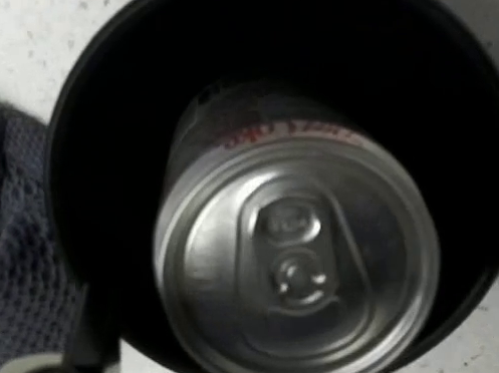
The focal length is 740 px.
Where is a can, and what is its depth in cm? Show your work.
Pixel: (294, 228)
Edges: (158, 215), (439, 270)
Size in the image = sqrt((439 - 158)^2 + (270 - 215)^2) = 286 px
Physical size: about 5.5 cm
Distance from the camera = focal length * physical size / size in the image = 740 * 5.5 / 286 = 14.2 cm
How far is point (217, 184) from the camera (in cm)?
13.7
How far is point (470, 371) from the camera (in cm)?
26.2
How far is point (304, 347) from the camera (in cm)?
14.9
